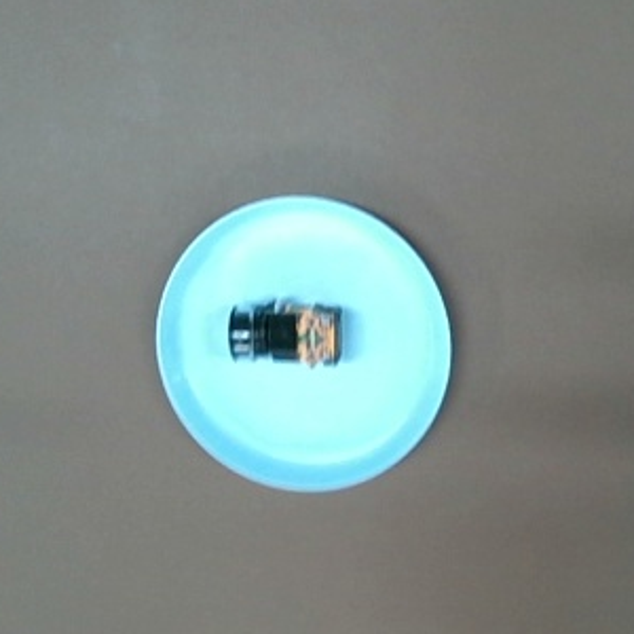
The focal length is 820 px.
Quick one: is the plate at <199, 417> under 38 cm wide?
yes
